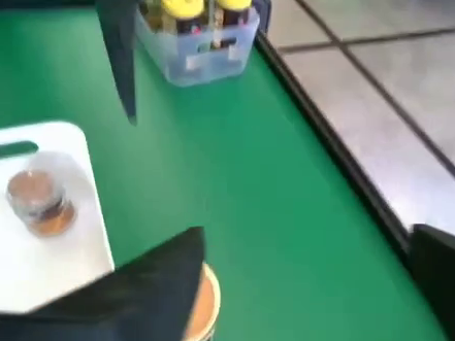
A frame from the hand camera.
### how wide would u say the tan-lidded jar at [43, 209] is
In mm, please.
About 44 mm

### How far does the tan-lidded jar at [43, 209] extend at its longest? In mm, please.
About 65 mm

